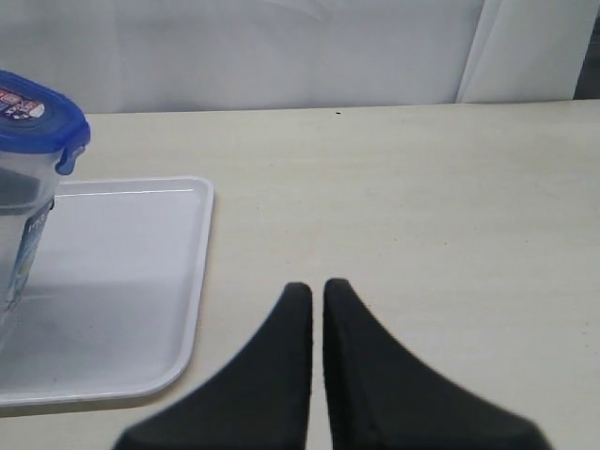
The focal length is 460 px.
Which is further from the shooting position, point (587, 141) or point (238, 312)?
point (587, 141)

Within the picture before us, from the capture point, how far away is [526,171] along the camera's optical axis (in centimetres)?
54.2

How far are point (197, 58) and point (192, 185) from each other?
243 mm

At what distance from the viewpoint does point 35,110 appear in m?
0.27

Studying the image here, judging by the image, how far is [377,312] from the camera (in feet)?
1.21

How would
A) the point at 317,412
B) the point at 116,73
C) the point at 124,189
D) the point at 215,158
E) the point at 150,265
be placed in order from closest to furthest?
1. the point at 317,412
2. the point at 150,265
3. the point at 124,189
4. the point at 215,158
5. the point at 116,73

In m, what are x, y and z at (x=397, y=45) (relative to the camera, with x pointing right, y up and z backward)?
(0.137, 0.252, -0.647)

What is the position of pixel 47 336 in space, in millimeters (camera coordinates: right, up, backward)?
(-188, -83, -352)

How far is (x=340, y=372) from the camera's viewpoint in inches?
3.21

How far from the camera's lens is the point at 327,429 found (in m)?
0.30

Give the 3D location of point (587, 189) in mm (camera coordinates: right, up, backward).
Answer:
(313, 39, -509)

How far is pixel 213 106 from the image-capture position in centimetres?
69.9

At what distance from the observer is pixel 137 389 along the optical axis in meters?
0.31

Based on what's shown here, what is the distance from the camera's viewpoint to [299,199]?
1.645 ft

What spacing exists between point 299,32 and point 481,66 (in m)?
0.26

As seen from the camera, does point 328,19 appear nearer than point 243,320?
No

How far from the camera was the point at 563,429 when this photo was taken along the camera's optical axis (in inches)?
11.48

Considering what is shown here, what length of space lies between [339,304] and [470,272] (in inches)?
13.24

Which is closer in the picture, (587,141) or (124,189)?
(124,189)

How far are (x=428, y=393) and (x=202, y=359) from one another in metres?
0.29

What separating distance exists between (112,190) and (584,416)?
0.46m

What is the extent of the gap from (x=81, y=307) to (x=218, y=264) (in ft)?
0.37

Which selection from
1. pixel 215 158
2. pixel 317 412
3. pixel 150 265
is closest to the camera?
pixel 317 412
